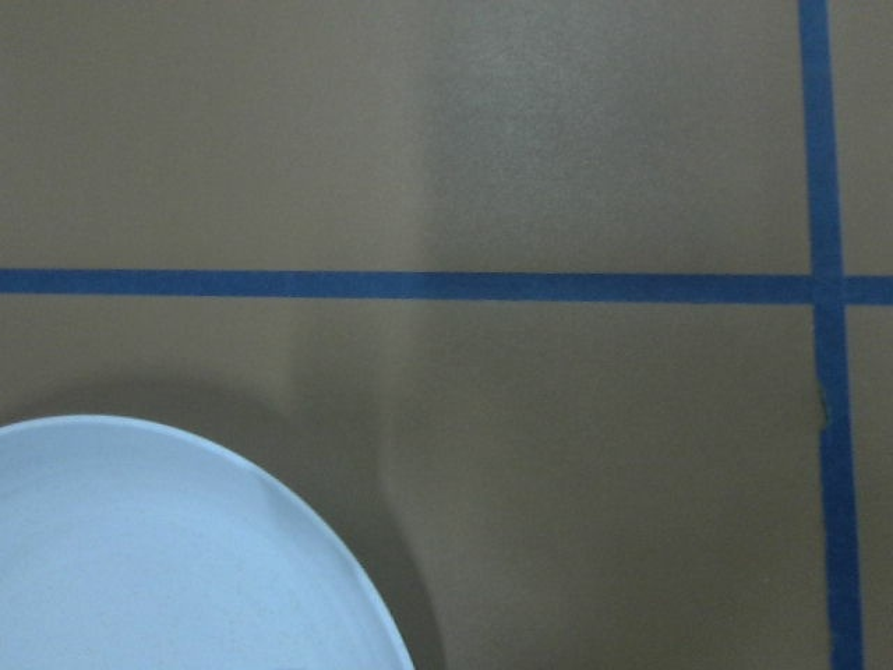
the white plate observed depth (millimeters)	221
